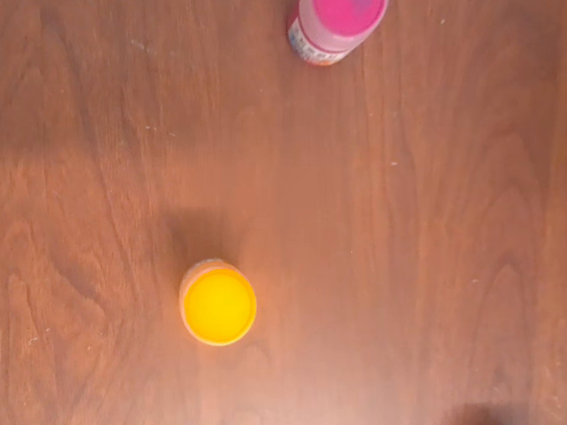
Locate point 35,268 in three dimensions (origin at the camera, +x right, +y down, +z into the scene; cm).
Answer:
(-12.5, 2.7, 19.1)

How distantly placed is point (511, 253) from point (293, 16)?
162mm

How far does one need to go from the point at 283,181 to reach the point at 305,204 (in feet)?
0.052

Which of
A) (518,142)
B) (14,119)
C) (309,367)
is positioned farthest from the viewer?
(518,142)

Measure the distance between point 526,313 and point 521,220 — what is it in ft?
0.156

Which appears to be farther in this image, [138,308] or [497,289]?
[497,289]

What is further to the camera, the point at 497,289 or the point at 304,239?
the point at 497,289

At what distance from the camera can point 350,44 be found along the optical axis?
195 mm

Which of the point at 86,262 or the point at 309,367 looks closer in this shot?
the point at 86,262

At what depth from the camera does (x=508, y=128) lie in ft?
0.824

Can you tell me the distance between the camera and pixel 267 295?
0.222 meters

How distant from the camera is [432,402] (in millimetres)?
248

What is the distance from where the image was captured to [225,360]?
0.714ft

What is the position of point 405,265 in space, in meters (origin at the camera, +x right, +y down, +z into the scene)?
(0.060, 0.027, 0.241)

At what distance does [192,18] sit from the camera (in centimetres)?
20.8

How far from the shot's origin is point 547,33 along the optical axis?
0.254m

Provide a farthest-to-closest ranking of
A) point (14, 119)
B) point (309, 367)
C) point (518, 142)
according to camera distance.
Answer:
point (518, 142), point (309, 367), point (14, 119)

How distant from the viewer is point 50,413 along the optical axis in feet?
0.640

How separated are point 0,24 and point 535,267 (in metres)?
0.296

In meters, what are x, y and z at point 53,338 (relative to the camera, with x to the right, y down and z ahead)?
(-0.118, 0.061, 0.195)

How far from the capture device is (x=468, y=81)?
0.245m

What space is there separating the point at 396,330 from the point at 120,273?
0.149 metres

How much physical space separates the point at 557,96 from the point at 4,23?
0.278m
